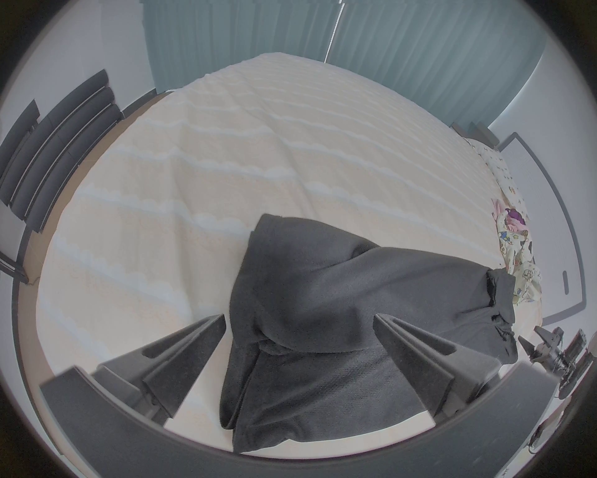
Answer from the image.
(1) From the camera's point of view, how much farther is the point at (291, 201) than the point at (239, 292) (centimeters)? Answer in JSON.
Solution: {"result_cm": 4.9}
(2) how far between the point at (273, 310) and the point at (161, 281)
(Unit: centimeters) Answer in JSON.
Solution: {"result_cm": 9.6}
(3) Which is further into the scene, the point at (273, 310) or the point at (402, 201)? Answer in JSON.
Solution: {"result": "point at (402, 201)"}
